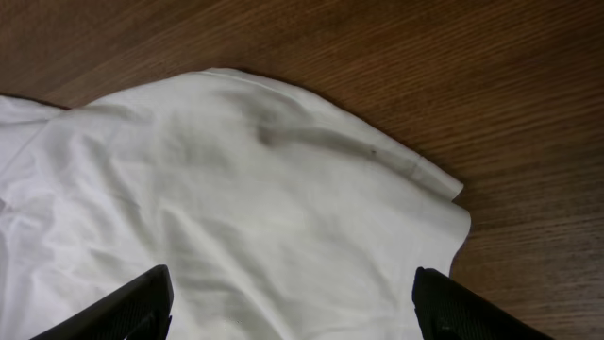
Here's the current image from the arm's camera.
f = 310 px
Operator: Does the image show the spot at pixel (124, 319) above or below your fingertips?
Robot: Below
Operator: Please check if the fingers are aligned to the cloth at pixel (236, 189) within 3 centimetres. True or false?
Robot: False
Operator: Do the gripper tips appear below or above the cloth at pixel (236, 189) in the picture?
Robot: Below
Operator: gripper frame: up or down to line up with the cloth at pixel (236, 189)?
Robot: Down
